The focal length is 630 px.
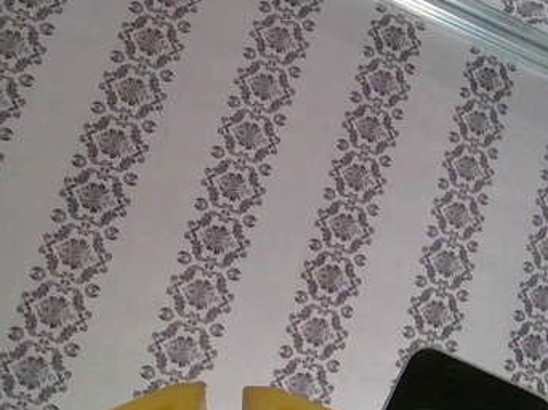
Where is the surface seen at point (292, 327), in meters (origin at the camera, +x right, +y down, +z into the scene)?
(0.019, 0.131, 0.685)

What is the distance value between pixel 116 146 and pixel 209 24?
17.5 centimetres

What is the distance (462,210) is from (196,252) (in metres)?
0.330

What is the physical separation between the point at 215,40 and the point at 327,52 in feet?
0.442

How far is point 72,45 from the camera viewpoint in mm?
638

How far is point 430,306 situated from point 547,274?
0.171 m

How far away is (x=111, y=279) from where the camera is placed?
2.048 ft

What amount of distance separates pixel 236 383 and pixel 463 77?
1.510 ft

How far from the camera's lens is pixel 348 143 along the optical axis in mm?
734

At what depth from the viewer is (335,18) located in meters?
0.746

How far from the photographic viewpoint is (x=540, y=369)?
789mm

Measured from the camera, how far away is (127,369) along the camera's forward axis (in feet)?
2.033

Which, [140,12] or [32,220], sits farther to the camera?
[140,12]

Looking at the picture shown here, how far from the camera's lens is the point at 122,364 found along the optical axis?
61.8 cm

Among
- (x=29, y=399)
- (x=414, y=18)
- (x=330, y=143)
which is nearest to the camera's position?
(x=29, y=399)

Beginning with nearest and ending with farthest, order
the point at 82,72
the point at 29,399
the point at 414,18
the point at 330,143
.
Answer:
the point at 29,399 → the point at 82,72 → the point at 330,143 → the point at 414,18

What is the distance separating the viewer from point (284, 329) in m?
0.682

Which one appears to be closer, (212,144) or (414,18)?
(212,144)

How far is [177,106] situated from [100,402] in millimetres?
312

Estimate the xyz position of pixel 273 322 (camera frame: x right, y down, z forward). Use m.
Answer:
(-0.002, 0.125, 0.678)

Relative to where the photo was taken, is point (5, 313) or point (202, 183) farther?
point (202, 183)

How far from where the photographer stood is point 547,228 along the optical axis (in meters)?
0.816

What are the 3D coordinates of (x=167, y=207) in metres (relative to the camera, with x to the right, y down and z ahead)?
(-0.112, 0.002, 0.653)
